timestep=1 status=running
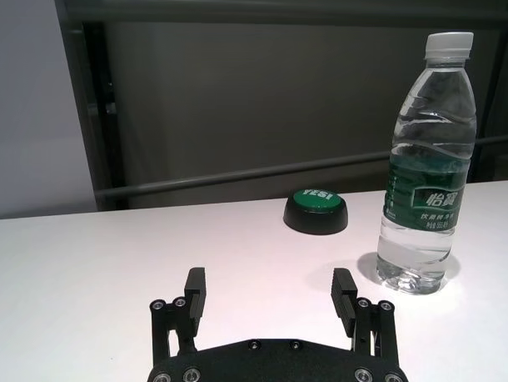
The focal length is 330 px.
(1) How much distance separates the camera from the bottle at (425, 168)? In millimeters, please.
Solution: Depth: 265 mm.
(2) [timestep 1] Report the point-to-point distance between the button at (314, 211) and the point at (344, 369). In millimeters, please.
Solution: Roughly 314 mm in a straight line.
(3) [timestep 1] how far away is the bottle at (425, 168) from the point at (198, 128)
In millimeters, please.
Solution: It comes to 686 mm.
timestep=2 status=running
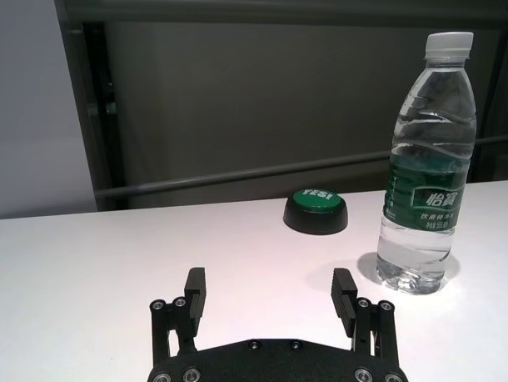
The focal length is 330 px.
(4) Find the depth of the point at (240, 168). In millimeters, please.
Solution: Maybe 953 mm.
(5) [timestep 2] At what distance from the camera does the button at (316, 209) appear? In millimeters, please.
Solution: Roughly 406 mm from the viewpoint.
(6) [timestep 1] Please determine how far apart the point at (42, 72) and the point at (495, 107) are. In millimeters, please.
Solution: ~1393 mm
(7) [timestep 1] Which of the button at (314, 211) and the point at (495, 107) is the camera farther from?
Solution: The point at (495, 107) is the farther one.
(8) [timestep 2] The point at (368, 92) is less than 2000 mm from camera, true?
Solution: yes
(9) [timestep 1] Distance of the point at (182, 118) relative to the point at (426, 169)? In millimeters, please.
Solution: roughly 688 mm
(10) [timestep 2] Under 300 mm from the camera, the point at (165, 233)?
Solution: no
